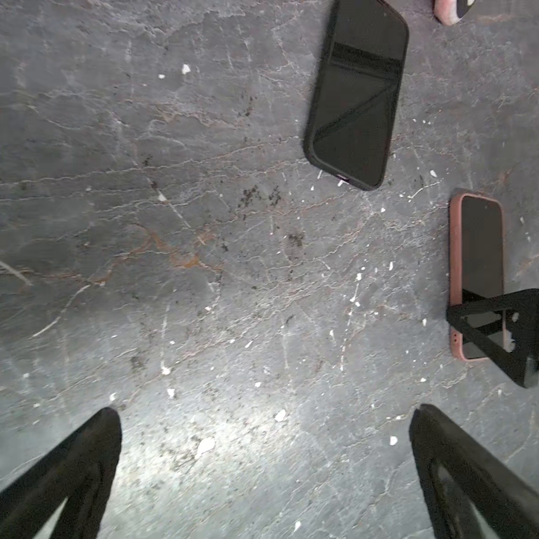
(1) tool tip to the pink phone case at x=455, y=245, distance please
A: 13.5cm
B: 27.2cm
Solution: B
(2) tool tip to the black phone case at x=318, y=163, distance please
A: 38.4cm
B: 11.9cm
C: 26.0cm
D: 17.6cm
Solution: D
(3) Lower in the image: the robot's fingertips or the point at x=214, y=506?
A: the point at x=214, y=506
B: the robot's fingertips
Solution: A
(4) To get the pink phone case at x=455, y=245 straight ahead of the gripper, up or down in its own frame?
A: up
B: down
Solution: B
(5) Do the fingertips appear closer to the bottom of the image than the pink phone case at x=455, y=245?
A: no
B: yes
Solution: B
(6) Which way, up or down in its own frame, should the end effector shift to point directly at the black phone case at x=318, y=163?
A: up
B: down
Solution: A
